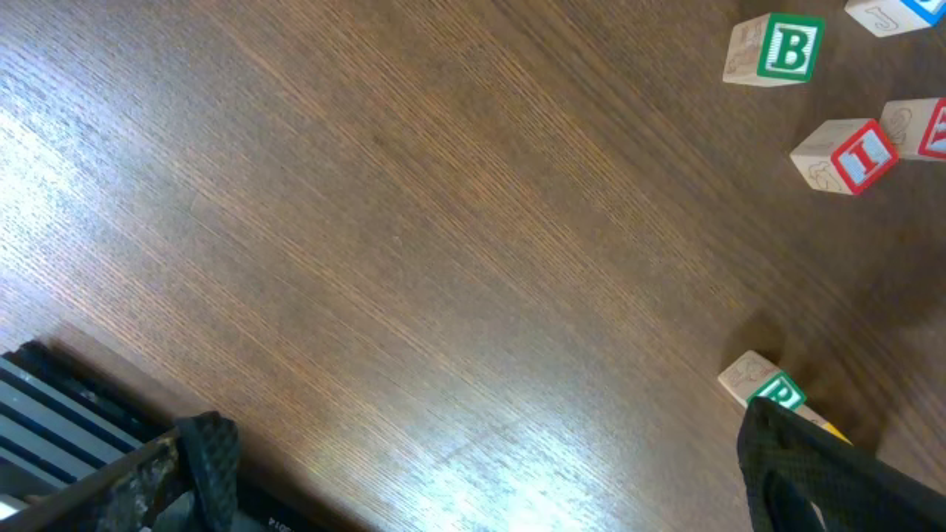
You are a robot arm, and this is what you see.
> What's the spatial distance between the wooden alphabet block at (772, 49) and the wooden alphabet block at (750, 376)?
19.4 cm.
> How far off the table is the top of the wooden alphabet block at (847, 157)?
3.1 cm.
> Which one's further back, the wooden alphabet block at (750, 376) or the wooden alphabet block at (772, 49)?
The wooden alphabet block at (750, 376).
